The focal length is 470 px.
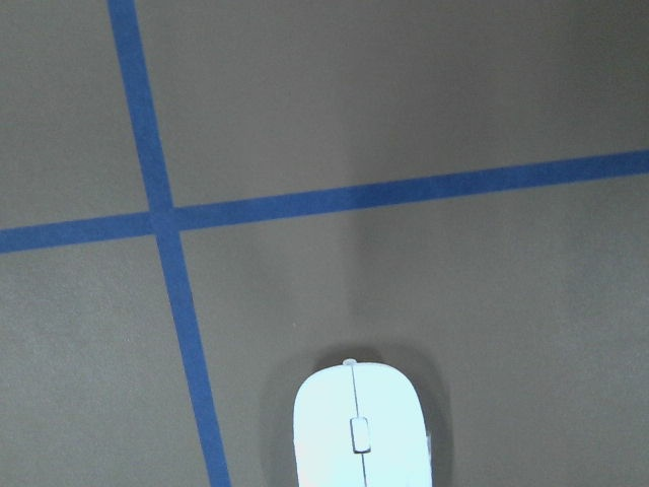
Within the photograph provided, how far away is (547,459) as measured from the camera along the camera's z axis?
239mm

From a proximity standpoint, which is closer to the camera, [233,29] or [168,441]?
[233,29]

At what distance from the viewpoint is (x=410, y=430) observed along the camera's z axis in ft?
0.65

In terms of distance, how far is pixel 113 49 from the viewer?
181 millimetres

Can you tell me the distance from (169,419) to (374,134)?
16.2 centimetres

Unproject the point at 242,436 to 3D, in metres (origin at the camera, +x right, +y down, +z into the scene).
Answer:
(-0.040, 0.093, 0.230)

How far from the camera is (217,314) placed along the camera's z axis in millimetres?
213

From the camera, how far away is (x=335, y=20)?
0.18 meters

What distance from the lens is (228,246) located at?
205mm

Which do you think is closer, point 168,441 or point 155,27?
point 155,27

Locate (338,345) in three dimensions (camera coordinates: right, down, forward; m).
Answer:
(0.006, 0.047, 0.220)

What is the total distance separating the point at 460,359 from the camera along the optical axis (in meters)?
0.22

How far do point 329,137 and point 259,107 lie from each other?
0.03 meters

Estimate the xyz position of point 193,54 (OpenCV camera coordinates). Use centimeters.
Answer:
(-5.1, -7.4, 18.2)

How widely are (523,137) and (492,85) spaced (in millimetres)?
26

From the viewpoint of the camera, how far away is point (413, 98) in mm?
190

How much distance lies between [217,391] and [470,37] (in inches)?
7.45

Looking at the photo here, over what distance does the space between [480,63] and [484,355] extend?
0.13 metres

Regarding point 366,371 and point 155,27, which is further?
point 366,371

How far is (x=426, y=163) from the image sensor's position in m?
0.20

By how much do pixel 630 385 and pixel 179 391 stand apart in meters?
0.22
